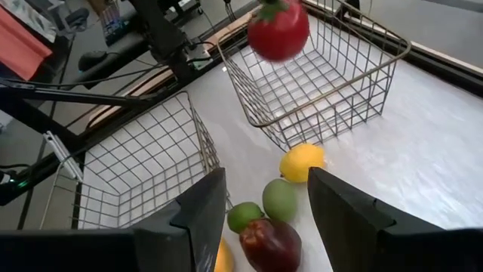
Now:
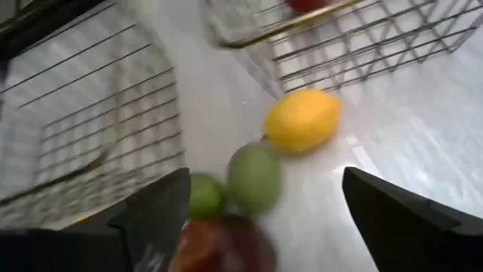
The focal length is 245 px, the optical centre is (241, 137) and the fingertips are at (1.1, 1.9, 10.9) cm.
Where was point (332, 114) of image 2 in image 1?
[319, 155]
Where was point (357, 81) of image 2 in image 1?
[332, 137]
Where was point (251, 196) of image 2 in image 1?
[279, 209]
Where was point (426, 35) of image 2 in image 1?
[365, 106]
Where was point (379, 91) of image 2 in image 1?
[346, 141]
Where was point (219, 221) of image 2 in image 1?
[264, 220]
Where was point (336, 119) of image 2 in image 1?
[323, 160]
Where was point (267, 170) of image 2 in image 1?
[286, 193]
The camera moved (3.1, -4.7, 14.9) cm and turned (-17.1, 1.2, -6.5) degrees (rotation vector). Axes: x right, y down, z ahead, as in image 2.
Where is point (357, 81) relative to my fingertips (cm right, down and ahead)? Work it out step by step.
In image 1: (332, 137)
Lens distortion: small
Without the rotation = (332, 137) rotated by (17.1, -1.2, 6.5) degrees = (333, 73)
Parallax in x = 333 - 357 = -24 px
Pixels from centre = 333 - 241 = 92 px
Depth = (focal length × move right - pixels from centre × move ahead) / parallax = (245 × 3.1 - 92 × 14.9) / (-24) = (759.5 - 1370.8) / (-24) = -611.3 / (-24) = 25.5 cm
Right of the camera = (x - centre x) × depth / focal length = (357 - 241) × 25.5 / 245 = 12.1 cm
Down from the camera = (y - centre y) × depth / focal length = (81 - 137) × 25.5 / 245 = -5.8 cm
Offset = (right, down, depth) - fingertips = (12.1, -5.8, 25.5) - (1.1, 1.9, 10.9) = (11.0, -7.7, 14.6) cm
Between the fingers? no
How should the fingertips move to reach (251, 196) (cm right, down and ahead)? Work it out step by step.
In image 1: (279, 209)
Lens distortion: small
Without the rotation = (279, 209) rotated by (17.1, -1.2, 6.5) degrees = (268, 137)
Parallax in y = 137 - 196 = -59 px
Pixels from centre = 137 - 137 = 0 px
Depth = (focal length × move down - pixels from centre × move ahead) / parallax = (245 × (-4.7) - 0 × 14.9) / (-59) = (-1151.5 - 0) / (-59) = -1151.5 / (-59) = 19.5 cm
Right of the camera = (x - centre x) × depth / focal length = (251 - 241) × 19.5 / 245 = 0.8 cm
Down from the camera = (y - centre y) × depth / focal length = (196 - 137) × 19.5 / 245 = 4.7 cm
Offset = (right, down, depth) - fingertips = (0.8, 4.7, 19.5) - (1.1, 1.9, 10.9) = (-0.3, 2.8, 8.6) cm
Between the fingers? no
